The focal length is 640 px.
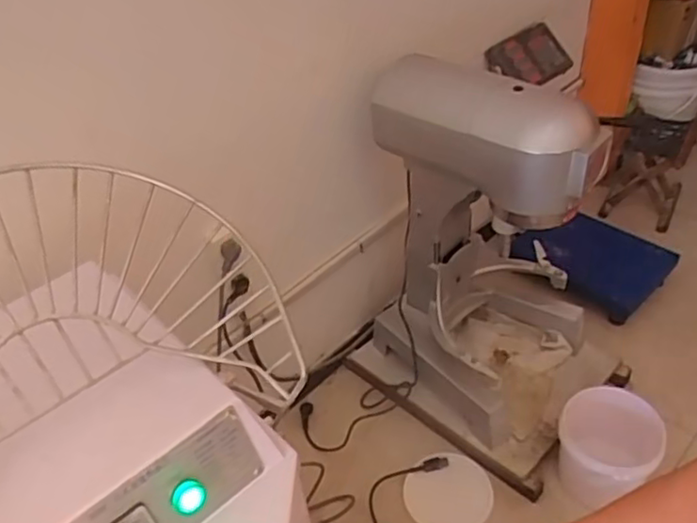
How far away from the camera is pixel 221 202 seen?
1.236m

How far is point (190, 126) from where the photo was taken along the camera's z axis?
3.680 ft

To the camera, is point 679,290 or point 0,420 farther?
point 679,290

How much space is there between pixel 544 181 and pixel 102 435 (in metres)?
0.684

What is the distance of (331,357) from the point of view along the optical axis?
146.1 centimetres

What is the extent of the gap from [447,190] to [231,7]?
1.515 feet

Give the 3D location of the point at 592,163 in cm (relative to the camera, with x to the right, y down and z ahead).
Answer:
(34.7, -14.0, 90.5)

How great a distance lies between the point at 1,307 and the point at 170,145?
24.08 inches

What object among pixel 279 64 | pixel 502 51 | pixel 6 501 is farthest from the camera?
pixel 502 51

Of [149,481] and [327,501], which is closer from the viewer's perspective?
[149,481]

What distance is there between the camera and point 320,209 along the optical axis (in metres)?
1.265

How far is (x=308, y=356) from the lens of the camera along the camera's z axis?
1.452 metres

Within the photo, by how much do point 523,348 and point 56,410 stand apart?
1.008 metres

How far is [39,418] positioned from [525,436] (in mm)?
952

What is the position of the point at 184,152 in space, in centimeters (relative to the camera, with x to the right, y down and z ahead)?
(-29.7, -19.7, 116.1)

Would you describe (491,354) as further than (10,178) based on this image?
Yes

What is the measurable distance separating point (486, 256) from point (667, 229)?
1.509 ft

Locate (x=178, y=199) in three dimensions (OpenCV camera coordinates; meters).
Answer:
(-0.166, -0.060, 0.624)

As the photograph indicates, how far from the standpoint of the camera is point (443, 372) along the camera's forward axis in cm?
129.1

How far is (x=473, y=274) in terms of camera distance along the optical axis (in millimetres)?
1302

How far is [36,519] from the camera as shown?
53.4 cm

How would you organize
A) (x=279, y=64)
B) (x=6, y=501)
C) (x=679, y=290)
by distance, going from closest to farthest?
(x=6, y=501) → (x=279, y=64) → (x=679, y=290)

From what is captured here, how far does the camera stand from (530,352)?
4.454 ft
